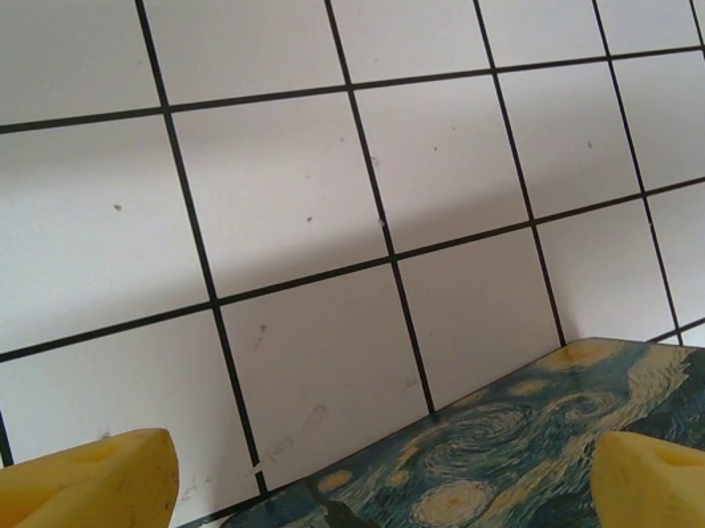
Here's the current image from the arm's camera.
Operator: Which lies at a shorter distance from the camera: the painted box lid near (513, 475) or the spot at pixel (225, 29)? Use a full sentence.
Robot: Depth-wise, of the painted box lid near (513, 475) and the spot at pixel (225, 29), the nearer is the painted box lid near (513, 475).
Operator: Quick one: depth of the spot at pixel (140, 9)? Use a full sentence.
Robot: In camera coordinates, the spot at pixel (140, 9) has a depth of 10.5 inches.
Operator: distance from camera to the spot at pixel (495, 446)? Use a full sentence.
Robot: The spot at pixel (495, 446) lies at roughly 9.1 inches from the camera.
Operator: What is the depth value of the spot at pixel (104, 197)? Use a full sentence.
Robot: The depth at the spot at pixel (104, 197) is 10.0 inches.
